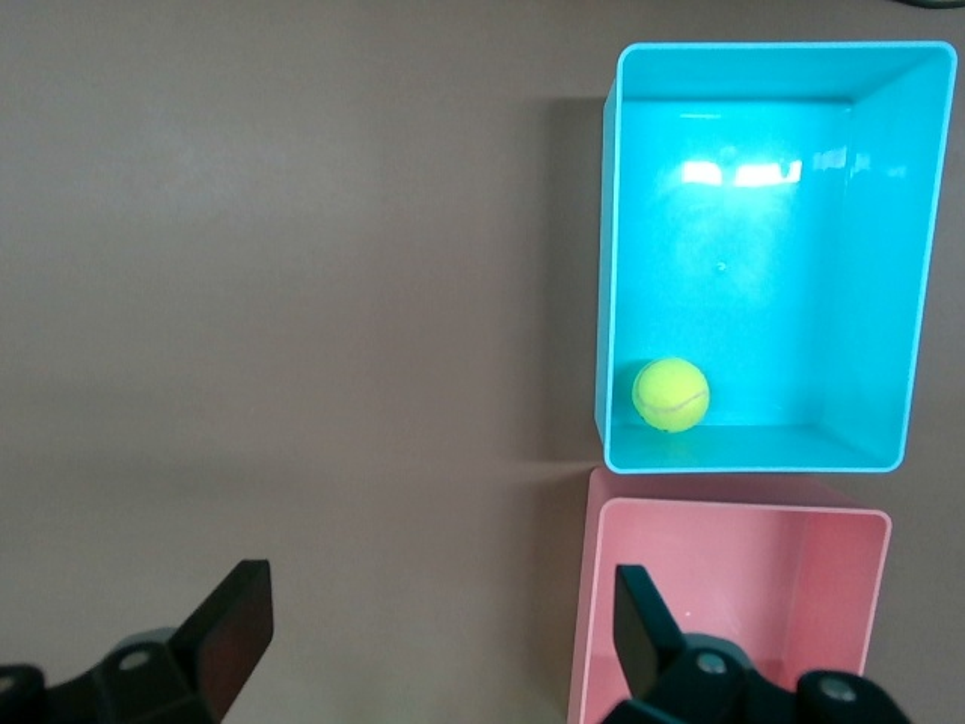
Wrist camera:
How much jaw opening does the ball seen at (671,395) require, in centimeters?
6.4 cm

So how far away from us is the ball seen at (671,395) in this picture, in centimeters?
48.1 cm

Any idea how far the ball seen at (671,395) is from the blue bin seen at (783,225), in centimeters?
19.8 cm

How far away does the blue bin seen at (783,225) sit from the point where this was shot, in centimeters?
52.8 cm

